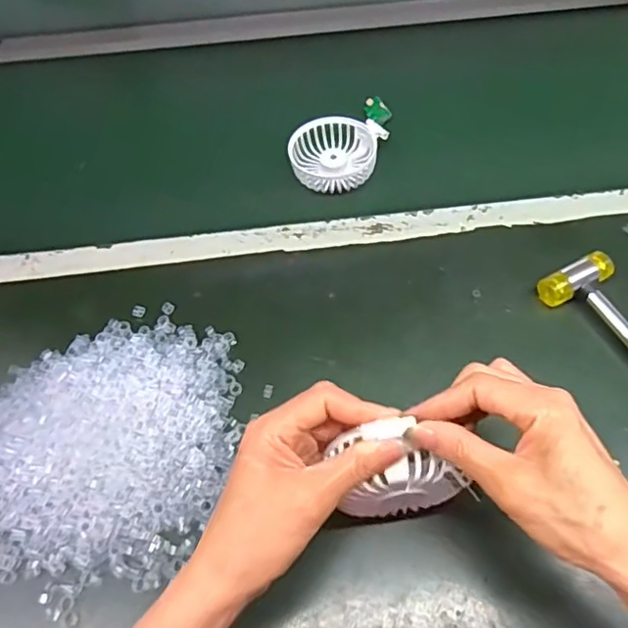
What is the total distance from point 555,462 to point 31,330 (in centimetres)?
41.0

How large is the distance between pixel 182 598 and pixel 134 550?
0.352 ft

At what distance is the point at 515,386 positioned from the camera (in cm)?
30.4

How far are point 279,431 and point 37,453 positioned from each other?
192 millimetres

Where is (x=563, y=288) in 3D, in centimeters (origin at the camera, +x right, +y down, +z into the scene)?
(20.1, -2.1, 45.5)

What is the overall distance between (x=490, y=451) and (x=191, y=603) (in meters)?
0.165

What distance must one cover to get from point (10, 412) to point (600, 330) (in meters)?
0.442

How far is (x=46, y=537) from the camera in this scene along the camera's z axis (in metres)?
0.413

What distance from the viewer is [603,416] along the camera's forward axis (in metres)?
0.430

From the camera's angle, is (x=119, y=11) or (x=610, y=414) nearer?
(x=610, y=414)

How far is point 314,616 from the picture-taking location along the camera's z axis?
38.1 cm

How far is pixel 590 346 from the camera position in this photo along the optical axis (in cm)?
44.5

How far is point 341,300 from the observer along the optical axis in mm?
494

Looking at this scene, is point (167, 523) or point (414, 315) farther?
point (414, 315)

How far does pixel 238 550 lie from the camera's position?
12.38 inches

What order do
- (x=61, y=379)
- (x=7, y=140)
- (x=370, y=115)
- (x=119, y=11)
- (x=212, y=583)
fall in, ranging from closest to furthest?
(x=212, y=583) < (x=61, y=379) < (x=370, y=115) < (x=7, y=140) < (x=119, y=11)

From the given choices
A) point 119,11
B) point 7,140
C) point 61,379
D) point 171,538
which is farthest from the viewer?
point 119,11

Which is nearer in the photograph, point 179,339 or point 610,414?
point 610,414

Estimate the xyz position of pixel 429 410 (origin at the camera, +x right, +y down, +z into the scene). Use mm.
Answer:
(64, 51, 323)

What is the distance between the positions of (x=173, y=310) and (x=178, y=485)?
14.5cm

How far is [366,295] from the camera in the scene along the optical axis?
19.43 inches

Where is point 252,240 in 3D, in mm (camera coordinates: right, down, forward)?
(-55, -70, 552)

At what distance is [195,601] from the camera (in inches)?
12.20
